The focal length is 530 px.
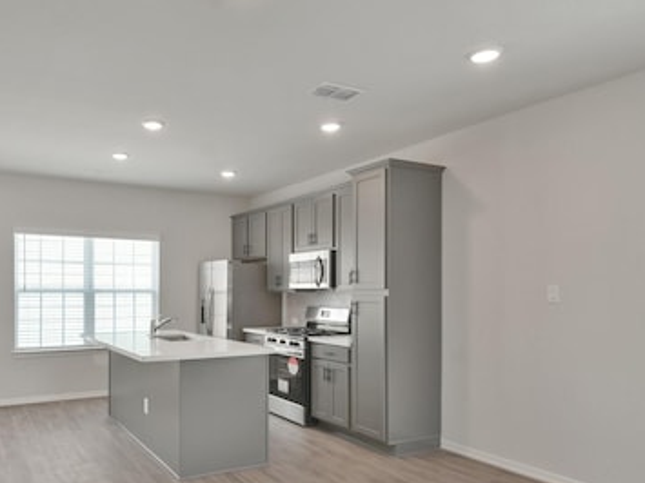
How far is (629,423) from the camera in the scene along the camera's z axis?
3.56m

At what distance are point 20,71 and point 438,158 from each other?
3.36 m

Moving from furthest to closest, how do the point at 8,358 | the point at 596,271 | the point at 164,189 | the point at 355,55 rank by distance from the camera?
the point at 164,189, the point at 8,358, the point at 596,271, the point at 355,55

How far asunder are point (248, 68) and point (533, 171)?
2232 mm

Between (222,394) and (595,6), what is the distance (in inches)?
122

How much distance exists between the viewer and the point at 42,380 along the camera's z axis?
5.57 metres

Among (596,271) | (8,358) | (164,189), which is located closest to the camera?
(596,271)

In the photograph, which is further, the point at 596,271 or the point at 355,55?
the point at 596,271

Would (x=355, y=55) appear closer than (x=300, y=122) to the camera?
Yes

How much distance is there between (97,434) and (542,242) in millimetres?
3966

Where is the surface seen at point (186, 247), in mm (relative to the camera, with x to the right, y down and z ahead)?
(-1831, 90, 6845)

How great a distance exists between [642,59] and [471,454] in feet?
9.68

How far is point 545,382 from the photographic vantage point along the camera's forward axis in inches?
158

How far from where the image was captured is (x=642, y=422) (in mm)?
3516

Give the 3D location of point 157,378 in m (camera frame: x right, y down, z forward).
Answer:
(-1.29, 1.07, 3.89)

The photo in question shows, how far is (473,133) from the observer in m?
4.65

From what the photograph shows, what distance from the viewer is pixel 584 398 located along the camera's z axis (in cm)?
379

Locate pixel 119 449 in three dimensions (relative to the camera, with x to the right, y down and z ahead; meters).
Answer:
(-1.69, 1.73, 4.02)

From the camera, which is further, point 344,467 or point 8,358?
point 8,358

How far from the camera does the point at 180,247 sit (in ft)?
22.3

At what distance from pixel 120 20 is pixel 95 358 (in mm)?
4573

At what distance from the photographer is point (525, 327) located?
4.16 m

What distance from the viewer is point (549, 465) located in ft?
12.8
